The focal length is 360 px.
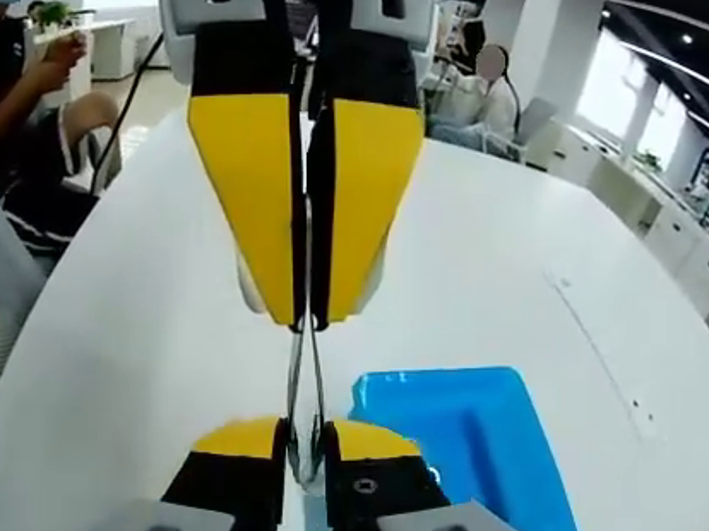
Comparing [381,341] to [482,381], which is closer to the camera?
[482,381]

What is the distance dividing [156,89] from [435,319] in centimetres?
370.9

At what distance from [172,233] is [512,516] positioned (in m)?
0.373

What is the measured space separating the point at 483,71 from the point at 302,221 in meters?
2.307

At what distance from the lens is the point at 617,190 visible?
2377mm

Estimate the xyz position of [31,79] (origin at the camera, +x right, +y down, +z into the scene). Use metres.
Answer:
(-0.688, -0.411, 0.470)

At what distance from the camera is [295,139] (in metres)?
0.068

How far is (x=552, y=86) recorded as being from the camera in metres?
3.351

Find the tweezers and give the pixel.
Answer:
(302, 393)

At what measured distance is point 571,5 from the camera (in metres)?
2.709

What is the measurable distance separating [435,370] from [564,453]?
6.52 inches

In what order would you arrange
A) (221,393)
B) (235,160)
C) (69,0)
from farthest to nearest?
(69,0), (221,393), (235,160)

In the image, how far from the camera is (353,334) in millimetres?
287

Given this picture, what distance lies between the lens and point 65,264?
24.4 cm

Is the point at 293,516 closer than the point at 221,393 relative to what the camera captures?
Yes

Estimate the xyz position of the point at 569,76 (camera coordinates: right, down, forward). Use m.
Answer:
(2.609, -2.160, 3.286)

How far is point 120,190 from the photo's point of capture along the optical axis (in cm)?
34.6

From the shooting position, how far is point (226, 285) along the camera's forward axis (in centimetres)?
28.9
